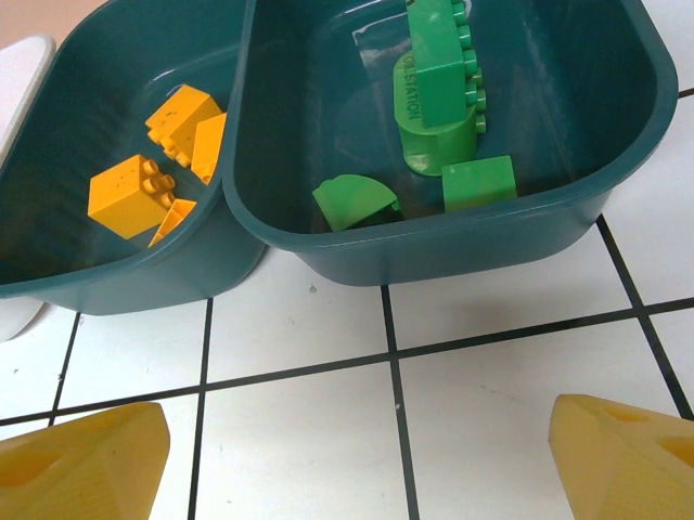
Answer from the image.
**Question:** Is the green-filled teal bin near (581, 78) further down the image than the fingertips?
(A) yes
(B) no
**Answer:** B

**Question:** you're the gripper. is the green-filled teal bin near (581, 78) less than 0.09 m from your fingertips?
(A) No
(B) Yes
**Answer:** A

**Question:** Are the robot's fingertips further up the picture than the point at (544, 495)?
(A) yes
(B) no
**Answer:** A

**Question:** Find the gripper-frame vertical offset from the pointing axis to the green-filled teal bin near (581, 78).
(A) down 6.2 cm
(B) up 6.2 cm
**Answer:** B

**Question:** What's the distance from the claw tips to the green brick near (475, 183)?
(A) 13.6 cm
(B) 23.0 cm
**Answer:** A

